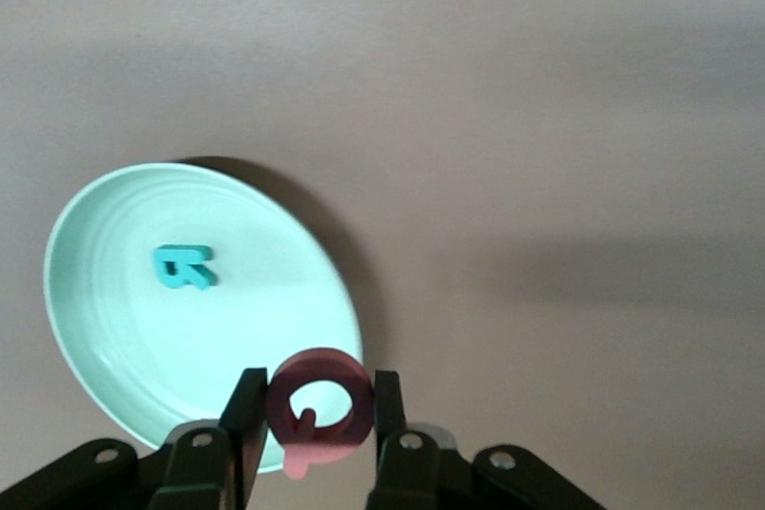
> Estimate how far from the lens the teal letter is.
Its depth is about 0.303 m.
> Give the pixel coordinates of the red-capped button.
I can't see the red-capped button here.
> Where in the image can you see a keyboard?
I can't see the keyboard here.
